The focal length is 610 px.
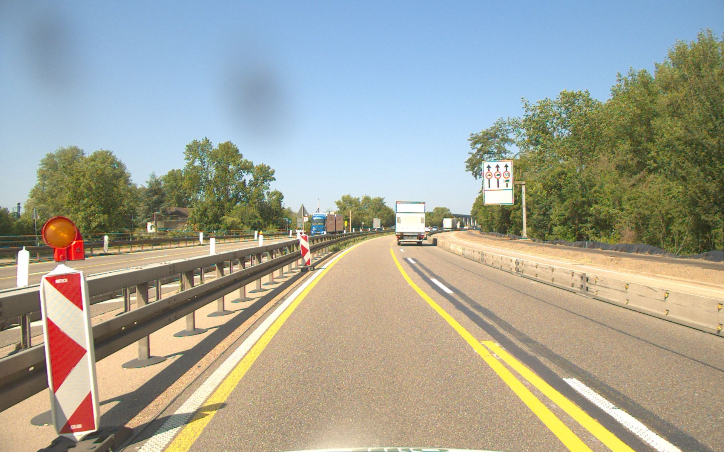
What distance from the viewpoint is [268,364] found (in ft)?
21.8

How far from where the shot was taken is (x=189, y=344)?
8.10m

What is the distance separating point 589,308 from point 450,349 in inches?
199

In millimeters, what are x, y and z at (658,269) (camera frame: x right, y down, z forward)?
(9812, 1525, 20557)

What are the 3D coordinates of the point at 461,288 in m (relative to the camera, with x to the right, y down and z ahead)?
(2.32, 1.56, 15.10)

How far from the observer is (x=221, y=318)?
10.4m

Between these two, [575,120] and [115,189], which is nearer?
[115,189]

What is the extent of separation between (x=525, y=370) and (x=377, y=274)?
1281 centimetres

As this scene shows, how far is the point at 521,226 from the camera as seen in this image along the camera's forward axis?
7469cm

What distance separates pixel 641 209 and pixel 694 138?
26.9ft

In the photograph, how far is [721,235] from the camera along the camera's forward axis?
2699 centimetres

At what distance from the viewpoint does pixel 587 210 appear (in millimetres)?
46681

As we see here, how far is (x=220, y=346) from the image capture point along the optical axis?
7.72 m

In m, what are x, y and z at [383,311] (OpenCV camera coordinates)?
(0.27, 1.52, 10.88)

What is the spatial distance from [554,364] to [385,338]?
2.31 metres

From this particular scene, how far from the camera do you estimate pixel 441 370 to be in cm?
651

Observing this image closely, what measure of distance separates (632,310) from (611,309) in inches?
14.6

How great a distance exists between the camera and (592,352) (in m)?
7.47

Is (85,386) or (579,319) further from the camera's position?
(579,319)

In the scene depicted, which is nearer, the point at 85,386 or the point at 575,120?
the point at 85,386

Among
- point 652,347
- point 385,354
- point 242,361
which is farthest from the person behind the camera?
point 652,347

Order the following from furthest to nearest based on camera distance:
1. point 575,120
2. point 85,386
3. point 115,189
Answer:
point 575,120 → point 115,189 → point 85,386

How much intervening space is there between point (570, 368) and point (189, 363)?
418cm
